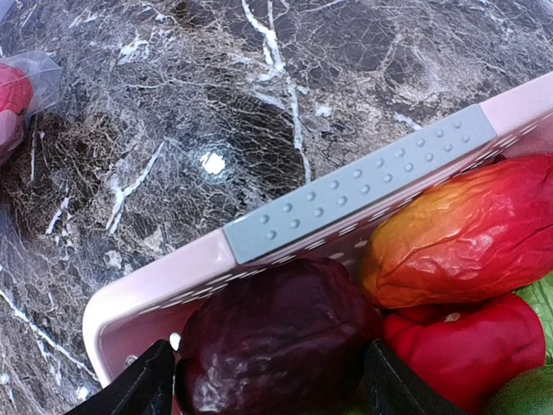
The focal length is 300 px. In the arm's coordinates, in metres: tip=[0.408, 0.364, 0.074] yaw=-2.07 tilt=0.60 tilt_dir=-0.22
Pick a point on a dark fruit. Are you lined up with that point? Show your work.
Dark fruit: at (276, 345)
Where the gripper would land, going straight down: (269, 358)
Error right in the image ≈ 0.005 m
Error up in the image ≈ 0.010 m
Image right, in the arm's axes = (cos(yaw), sin(yaw)) = (cos(-2.07), sin(-2.07)) = (-0.479, -0.878)
Image up, in the arm's axes = (-sin(yaw), cos(yaw)) = (0.878, -0.479)
Move = error right × image right + error up × image up = 0.005 × (-0.479, -0.878) + 0.010 × (0.878, -0.479) = (0.006, -0.009) m
Target = tip + move = (0.408, 0.364) + (0.006, -0.009) = (0.414, 0.355) m
Length of the move = √(0.006² + (-0.009)²) = 0.011 m
Lined up (within 0.02 m)? 0.011 < 0.02, so yes
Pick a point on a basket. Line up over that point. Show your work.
Basket: at (147, 290)
Where the gripper would land, going straight down: (269, 358)
Error right in the image ≈ -0.030 m
Error up in the image ≈ 0.027 m
Image right, in the arm's axes = (cos(yaw), sin(yaw)) = (cos(-2.07), sin(-2.07)) = (-0.479, -0.878)
Image up, in the arm's axes = (-sin(yaw), cos(yaw)) = (0.878, -0.479)
Move = error right × image right + error up × image up = -0.030 × (-0.479, -0.878) + 0.027 × (0.878, -0.479) = (0.038, 0.013) m
Target = tip + move = (0.408, 0.364) + (0.038, 0.013) = (0.446, 0.377) m
Length of the move = √(0.038² + 0.013²) = 0.040 m
Lined up already (within 0.02 m)? 0.040 ≥ 0.02, so no
